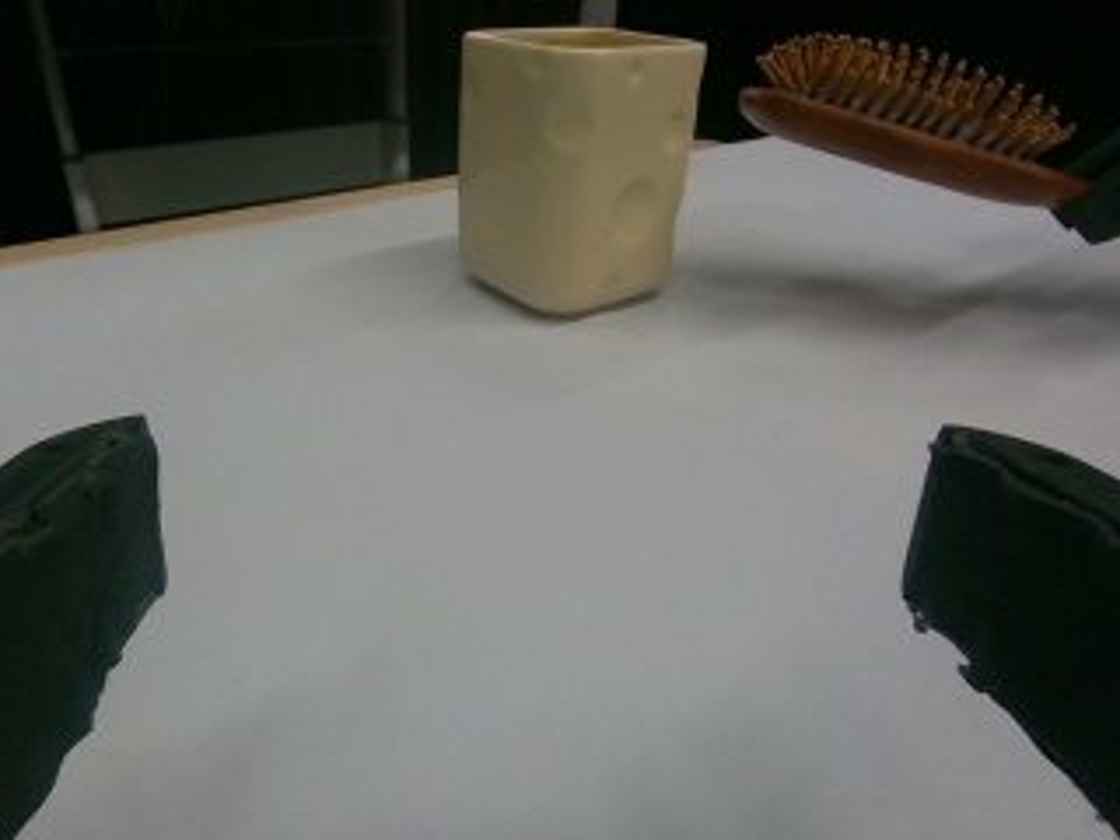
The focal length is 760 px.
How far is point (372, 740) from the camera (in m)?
0.160
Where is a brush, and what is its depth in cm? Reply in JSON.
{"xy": [887, 106], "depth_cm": 32.6}
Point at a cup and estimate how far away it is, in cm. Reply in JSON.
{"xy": [579, 92], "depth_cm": 28.8}
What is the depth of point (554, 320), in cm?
34.4
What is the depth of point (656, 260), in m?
0.350
